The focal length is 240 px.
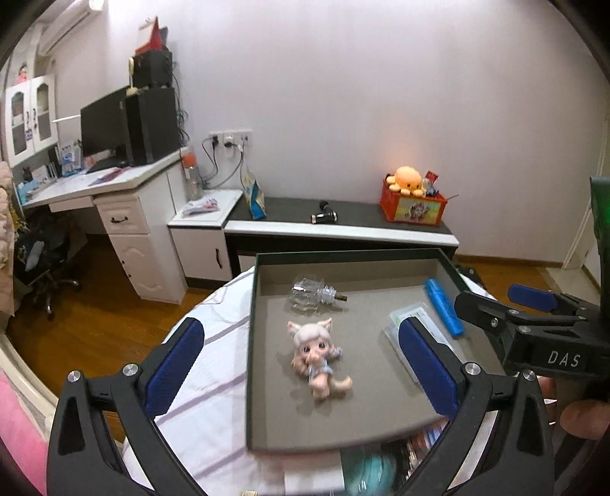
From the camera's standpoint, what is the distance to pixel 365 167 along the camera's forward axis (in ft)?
3.910

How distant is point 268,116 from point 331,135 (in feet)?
1.112

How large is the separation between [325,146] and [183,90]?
85.6 cm

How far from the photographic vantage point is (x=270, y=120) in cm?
106.7

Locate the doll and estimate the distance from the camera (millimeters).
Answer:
(317, 357), 205 millimeters

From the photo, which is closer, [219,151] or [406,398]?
[406,398]

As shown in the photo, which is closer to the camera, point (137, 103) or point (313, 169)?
point (137, 103)

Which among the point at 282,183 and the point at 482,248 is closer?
the point at 282,183

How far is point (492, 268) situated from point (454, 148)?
1.096 meters

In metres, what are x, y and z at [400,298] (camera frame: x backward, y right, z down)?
(-0.315, 0.148, 0.068)

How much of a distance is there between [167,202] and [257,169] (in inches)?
20.19

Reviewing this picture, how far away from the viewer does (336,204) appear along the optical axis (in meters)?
1.253

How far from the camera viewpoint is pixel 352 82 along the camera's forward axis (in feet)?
3.036

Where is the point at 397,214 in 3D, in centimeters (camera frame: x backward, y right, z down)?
(-111.4, 50.2, -18.5)

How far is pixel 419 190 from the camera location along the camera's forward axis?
1.025m

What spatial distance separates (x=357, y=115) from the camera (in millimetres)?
1028

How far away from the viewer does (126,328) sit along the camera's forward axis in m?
0.978

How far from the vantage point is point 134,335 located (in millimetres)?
957

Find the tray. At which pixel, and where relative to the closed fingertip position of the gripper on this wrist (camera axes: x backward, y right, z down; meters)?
[252, 343], offset (-0.084, -0.045, 0.055)
